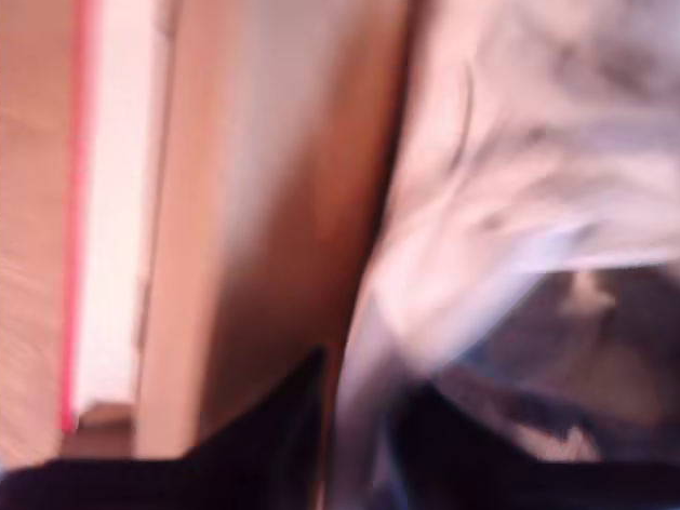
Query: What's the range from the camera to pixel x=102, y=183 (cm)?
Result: That's 27.8 centimeters.
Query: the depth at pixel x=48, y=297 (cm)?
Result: It's about 37.3 centimeters away.
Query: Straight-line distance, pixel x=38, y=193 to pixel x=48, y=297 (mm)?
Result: About 79 millimeters apart.
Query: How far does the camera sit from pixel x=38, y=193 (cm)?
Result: 37.7 centimeters from the camera.
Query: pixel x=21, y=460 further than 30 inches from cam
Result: no
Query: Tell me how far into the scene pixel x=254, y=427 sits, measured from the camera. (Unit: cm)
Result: 8.9 centimeters or so.
